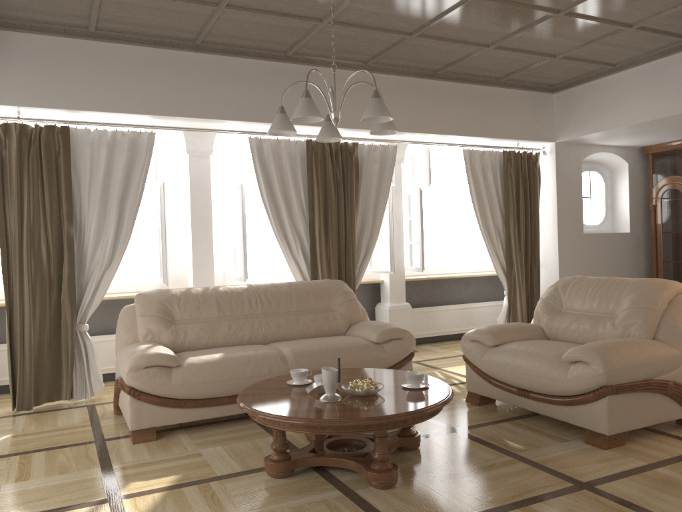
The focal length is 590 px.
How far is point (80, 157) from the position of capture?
4.76m

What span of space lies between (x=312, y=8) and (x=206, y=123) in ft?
4.85

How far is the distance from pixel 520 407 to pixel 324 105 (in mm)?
3188

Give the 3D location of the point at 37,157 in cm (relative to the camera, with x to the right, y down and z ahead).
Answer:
(-234, -76, 456)

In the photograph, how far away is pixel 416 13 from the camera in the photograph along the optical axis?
441 centimetres

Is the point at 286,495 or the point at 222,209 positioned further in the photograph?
the point at 222,209

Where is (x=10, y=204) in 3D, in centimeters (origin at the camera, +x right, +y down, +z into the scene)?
(-251, -39, 448)

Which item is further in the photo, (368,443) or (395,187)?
(395,187)

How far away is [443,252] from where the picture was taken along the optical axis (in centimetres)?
736

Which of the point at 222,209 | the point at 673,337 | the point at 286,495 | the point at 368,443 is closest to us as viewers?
the point at 286,495

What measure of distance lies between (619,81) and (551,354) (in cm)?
365

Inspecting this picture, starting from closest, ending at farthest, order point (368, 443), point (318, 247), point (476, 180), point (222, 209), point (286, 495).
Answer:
point (286, 495) → point (368, 443) → point (318, 247) → point (222, 209) → point (476, 180)

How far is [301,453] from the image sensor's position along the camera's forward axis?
123 inches

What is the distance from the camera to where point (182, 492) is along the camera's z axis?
9.44 ft

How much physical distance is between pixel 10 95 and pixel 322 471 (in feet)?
11.7

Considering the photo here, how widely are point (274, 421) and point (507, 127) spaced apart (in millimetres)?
4804

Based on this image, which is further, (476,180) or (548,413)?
(476,180)

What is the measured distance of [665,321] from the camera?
364cm

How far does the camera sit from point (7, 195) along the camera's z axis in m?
4.50

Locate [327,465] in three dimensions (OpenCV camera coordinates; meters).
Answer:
(-0.07, 1.08, 3.05)

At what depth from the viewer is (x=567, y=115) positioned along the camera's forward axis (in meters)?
6.61

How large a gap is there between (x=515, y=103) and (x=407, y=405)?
4663 millimetres

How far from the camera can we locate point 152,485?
2972 millimetres
